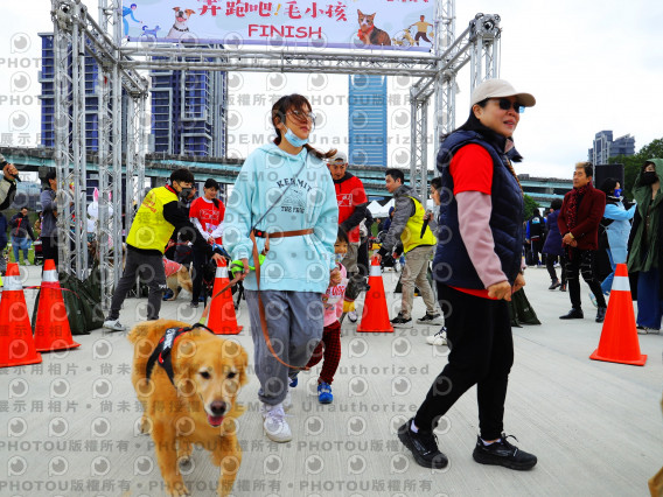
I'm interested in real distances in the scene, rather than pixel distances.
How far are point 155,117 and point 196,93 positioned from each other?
14526 mm

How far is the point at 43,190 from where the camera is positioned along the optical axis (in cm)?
970

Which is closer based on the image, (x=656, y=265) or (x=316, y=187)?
(x=316, y=187)

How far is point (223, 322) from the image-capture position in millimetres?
6261

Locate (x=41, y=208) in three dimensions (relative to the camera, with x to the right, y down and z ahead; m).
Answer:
(-6.04, -0.84, 9.94)

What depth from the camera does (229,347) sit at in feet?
6.95

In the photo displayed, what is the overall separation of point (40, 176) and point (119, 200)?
1395mm

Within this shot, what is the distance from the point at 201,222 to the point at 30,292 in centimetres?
581

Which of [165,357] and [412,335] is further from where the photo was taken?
[412,335]

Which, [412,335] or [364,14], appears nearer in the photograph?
[412,335]

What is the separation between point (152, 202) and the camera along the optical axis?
6.17 metres

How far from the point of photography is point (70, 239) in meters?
7.37

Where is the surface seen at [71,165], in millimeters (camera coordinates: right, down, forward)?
(-4262, -1369, 7840)

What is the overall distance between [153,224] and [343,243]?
2966mm

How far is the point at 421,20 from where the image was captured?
9.77m

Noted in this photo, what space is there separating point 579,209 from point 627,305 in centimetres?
247

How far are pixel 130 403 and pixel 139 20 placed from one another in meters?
8.08

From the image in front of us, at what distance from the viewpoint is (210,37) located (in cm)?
939

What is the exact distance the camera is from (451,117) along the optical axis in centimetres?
1005

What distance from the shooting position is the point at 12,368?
4.44m

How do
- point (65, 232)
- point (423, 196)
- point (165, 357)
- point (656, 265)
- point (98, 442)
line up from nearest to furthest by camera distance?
1. point (165, 357)
2. point (98, 442)
3. point (656, 265)
4. point (65, 232)
5. point (423, 196)

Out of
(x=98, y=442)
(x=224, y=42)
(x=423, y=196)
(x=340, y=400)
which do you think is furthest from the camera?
(x=423, y=196)

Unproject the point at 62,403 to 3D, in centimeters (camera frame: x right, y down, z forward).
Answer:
(-199, 114, 353)
